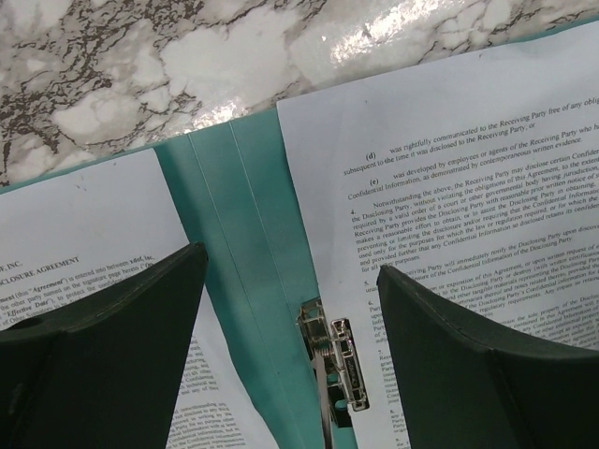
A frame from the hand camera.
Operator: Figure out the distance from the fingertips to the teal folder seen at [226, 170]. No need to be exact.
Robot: roughly 66 millimeters
